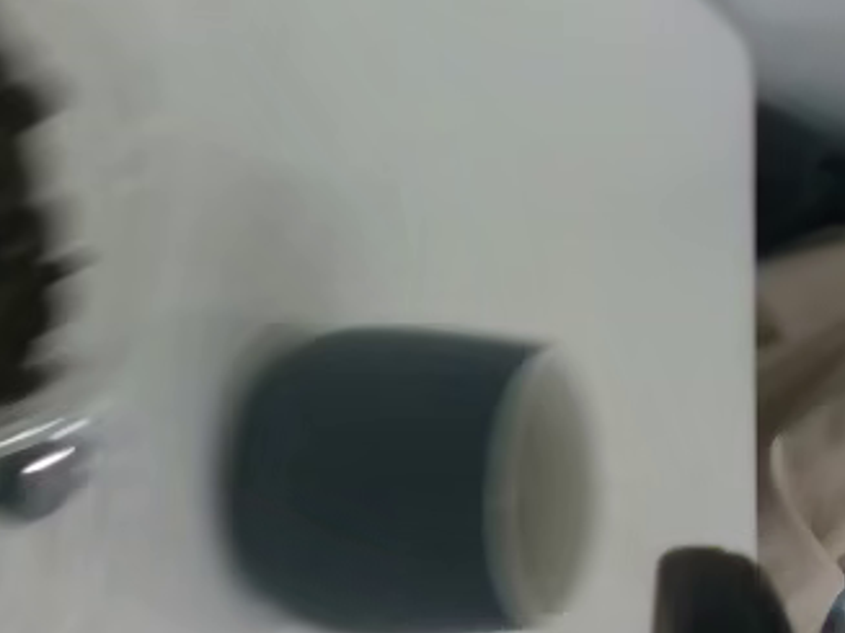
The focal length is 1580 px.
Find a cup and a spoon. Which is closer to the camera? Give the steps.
Cup: at (406, 463), depth ≈ 43.4 cm
Spoon: at (27, 481), depth ≈ 38.2 cm
Comparison: 38.2 < 43.4
Closer to the camera: spoon
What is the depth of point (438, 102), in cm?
59.3
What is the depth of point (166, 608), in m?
0.43
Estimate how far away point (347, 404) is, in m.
0.45
